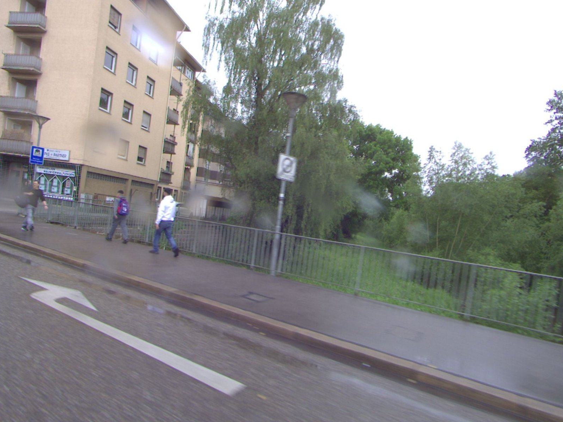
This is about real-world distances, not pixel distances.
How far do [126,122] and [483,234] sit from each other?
33.5 meters

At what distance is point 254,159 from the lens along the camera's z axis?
2162 centimetres

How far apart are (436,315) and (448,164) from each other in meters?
24.0

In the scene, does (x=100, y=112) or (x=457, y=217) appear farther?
(x=457, y=217)

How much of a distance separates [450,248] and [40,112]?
36819mm

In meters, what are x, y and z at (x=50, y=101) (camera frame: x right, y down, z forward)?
(-16.09, -7.37, 24.40)

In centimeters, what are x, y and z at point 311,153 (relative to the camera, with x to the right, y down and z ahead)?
(190, -345, 2163)

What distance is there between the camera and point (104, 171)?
25858mm

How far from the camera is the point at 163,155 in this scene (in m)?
38.0

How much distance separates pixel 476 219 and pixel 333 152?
60.4ft

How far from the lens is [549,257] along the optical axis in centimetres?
4627

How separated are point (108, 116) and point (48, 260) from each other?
20.9 metres

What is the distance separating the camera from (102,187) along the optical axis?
85.7 feet

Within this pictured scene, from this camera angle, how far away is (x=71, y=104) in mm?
24041

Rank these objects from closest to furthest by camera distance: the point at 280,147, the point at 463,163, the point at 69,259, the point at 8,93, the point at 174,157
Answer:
1. the point at 69,259
2. the point at 280,147
3. the point at 8,93
4. the point at 463,163
5. the point at 174,157

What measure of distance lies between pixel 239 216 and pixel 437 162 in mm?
21933

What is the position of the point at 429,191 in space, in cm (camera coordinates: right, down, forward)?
(1508, -188, 3551)

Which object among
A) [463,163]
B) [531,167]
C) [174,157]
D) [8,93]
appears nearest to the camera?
[8,93]

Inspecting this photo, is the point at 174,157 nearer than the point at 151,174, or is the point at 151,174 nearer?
the point at 151,174

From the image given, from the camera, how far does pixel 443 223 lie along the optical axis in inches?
1262

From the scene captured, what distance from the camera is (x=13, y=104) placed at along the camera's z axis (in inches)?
959

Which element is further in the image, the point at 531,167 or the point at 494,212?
the point at 531,167

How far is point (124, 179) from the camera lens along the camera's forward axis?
93.8 feet
